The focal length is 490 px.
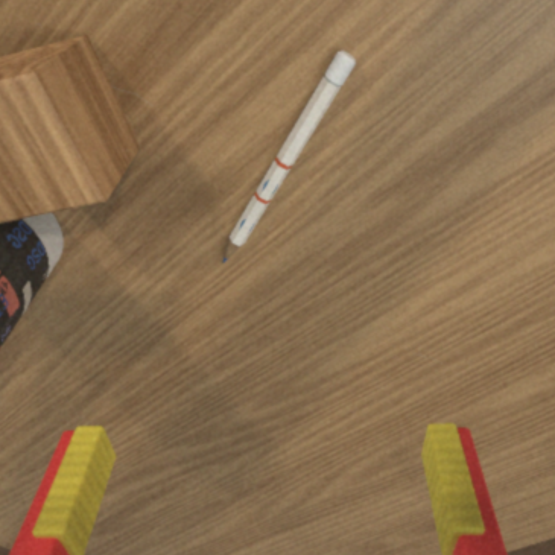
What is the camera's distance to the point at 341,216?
205mm

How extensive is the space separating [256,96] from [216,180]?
3.9 cm

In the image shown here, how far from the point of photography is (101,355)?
271 mm

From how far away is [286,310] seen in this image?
0.243 meters

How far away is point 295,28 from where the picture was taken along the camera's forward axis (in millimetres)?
158

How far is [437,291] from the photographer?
9.03 inches

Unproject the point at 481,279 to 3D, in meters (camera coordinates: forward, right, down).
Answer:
(0.223, 0.095, 0.000)

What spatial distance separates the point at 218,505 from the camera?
14.80 inches

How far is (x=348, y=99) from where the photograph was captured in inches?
6.79

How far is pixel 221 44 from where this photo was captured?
16.3 cm

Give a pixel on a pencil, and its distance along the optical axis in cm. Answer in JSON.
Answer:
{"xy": [291, 148], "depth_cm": 17.9}

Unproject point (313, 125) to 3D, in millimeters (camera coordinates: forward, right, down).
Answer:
(173, 13, -55)

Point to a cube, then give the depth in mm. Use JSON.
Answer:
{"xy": [29, 131], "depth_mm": 143}
